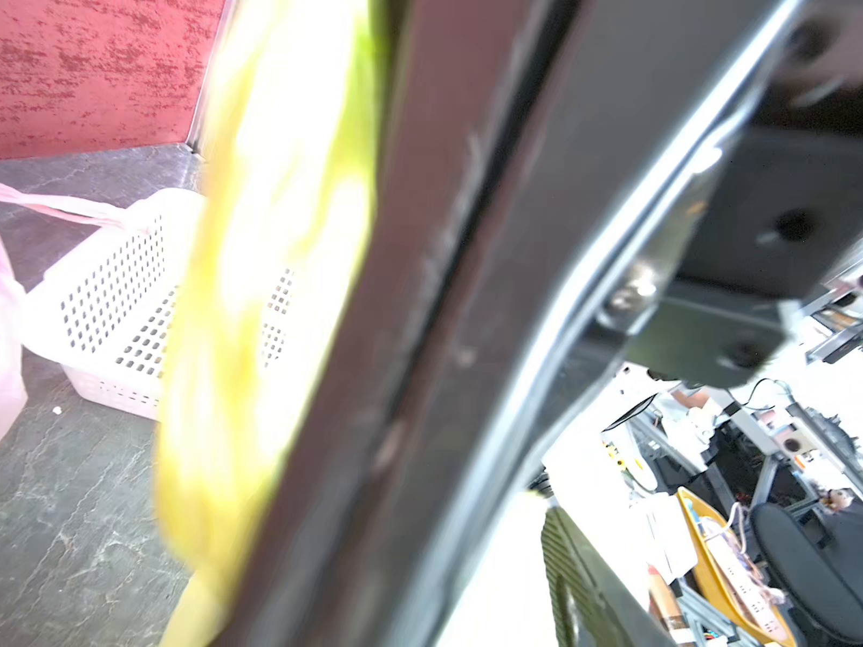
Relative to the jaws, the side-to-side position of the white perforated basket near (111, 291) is 13 inches left.
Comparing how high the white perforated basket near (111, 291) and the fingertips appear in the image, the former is higher.
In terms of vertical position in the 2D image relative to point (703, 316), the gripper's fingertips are further down.
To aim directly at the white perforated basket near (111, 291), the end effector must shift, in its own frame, down.
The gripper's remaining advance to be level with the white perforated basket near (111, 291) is 11 inches.
